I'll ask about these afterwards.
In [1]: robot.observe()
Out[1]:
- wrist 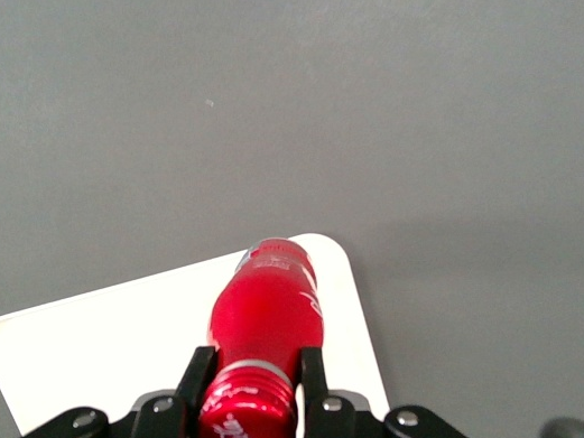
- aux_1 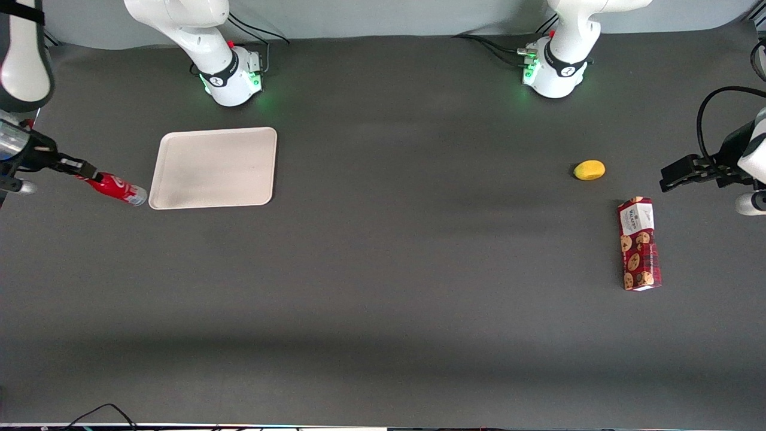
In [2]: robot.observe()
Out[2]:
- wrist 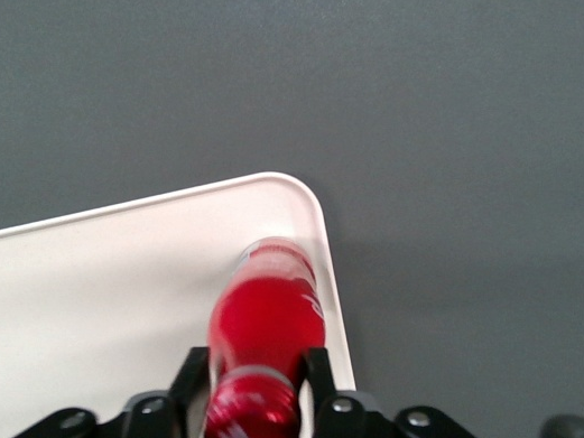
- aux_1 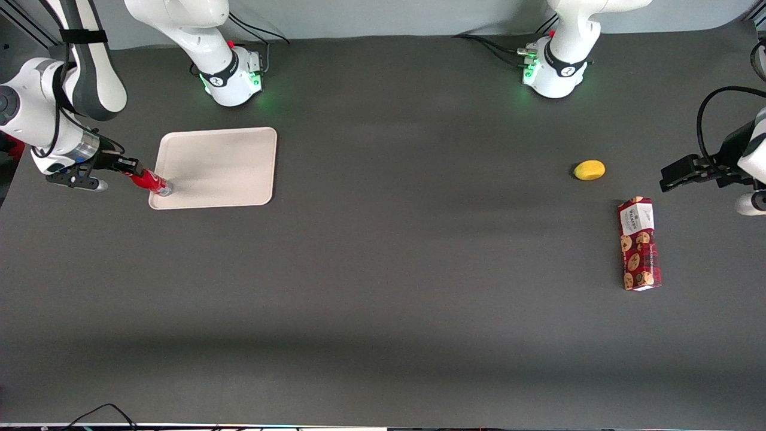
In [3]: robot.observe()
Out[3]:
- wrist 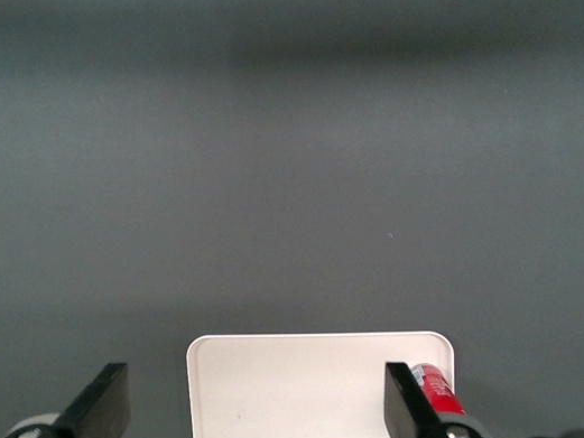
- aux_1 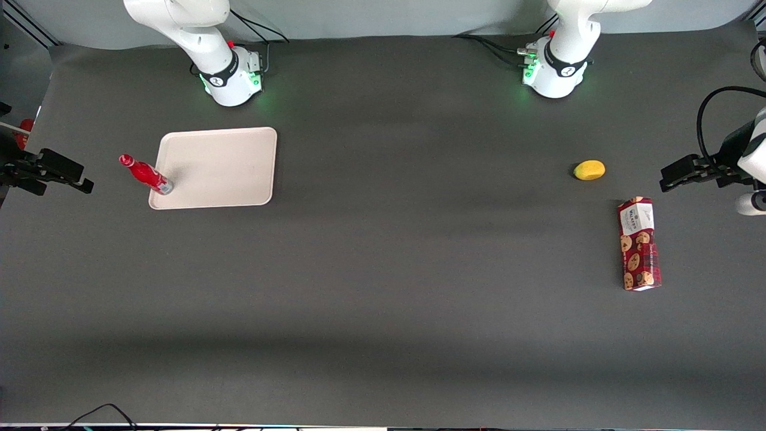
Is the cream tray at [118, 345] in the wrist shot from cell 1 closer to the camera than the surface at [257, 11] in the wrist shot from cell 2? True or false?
False.
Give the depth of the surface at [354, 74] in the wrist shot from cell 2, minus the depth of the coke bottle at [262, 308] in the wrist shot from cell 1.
11.7cm.
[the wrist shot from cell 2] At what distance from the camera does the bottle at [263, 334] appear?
About 14.3cm.
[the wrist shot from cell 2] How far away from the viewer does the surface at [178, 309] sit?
About 29.2cm.
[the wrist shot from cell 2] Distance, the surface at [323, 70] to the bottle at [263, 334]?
About 18.3cm.
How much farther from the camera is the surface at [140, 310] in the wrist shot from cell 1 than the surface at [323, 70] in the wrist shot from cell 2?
13.9cm.
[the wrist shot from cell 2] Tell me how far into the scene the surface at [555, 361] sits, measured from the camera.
About 33.2cm.
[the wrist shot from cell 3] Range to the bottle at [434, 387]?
About 53.3cm.
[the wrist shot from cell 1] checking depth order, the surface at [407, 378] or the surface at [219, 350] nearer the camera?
The surface at [219, 350].
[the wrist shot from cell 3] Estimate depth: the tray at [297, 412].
About 61.9cm.
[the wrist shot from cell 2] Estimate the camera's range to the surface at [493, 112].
About 28.4cm.
